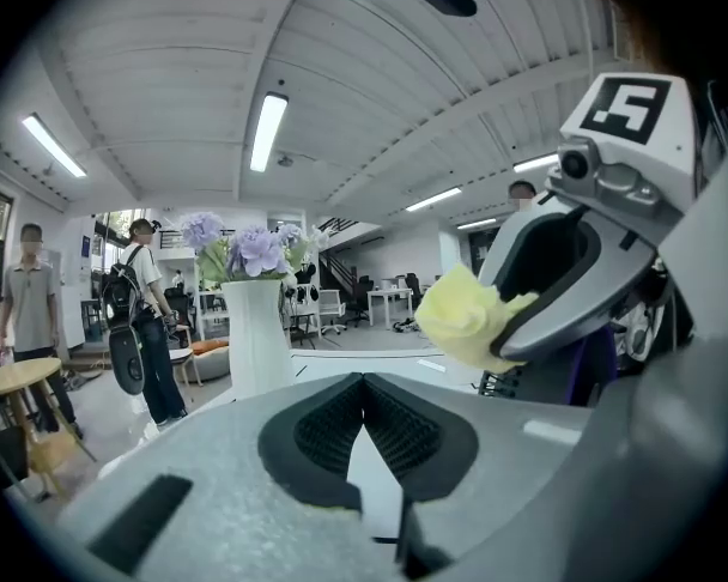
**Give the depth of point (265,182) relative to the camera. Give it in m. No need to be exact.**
~2.61 m.

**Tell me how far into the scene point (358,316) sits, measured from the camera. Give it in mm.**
~4071 mm.

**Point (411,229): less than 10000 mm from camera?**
Yes.

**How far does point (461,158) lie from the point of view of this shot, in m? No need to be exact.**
~2.31 m.

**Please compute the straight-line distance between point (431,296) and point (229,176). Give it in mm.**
~3523 mm.

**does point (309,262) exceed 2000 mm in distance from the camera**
Yes.

